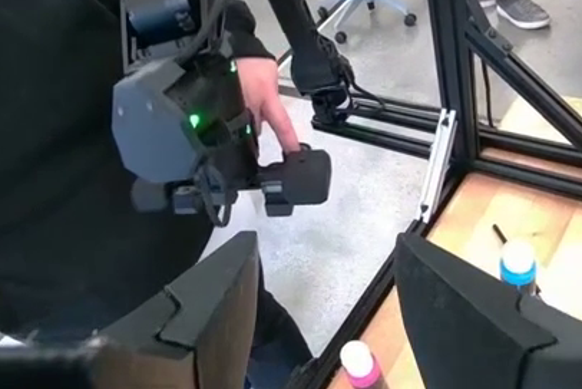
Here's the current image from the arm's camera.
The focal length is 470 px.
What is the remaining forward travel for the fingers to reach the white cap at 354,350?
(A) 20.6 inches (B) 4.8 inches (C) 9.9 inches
(C) 9.9 inches

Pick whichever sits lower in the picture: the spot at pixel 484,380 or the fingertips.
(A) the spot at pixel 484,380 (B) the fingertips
(A) the spot at pixel 484,380

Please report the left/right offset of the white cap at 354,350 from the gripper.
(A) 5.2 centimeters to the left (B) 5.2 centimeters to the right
(B) 5.2 centimeters to the right

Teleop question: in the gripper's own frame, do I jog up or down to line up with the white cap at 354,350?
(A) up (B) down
(B) down

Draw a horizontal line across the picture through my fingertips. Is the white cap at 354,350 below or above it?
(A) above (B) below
(B) below

